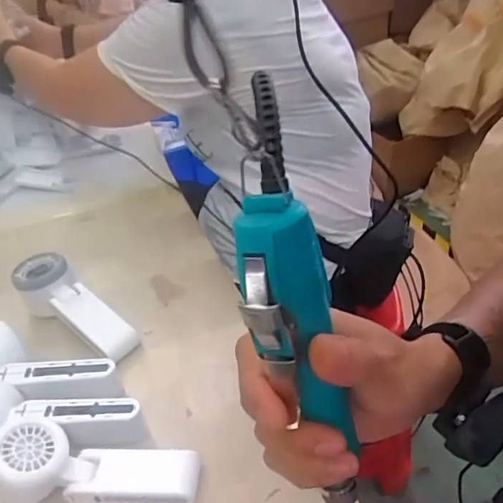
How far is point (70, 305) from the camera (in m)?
0.530
